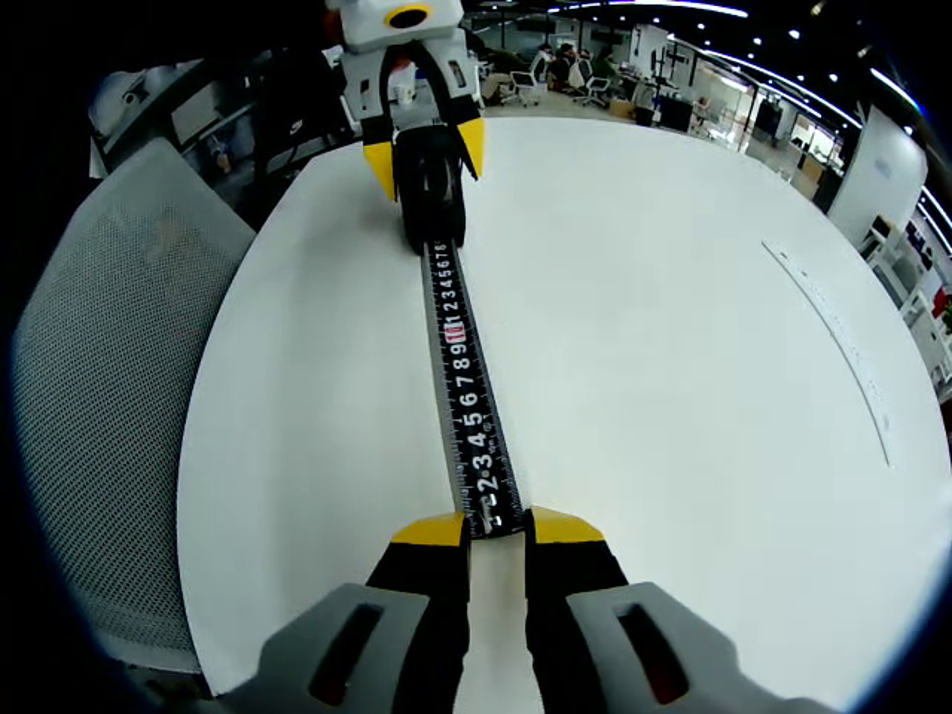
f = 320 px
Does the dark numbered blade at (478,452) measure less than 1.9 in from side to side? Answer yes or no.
Yes
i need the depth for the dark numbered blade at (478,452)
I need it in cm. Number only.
13.0
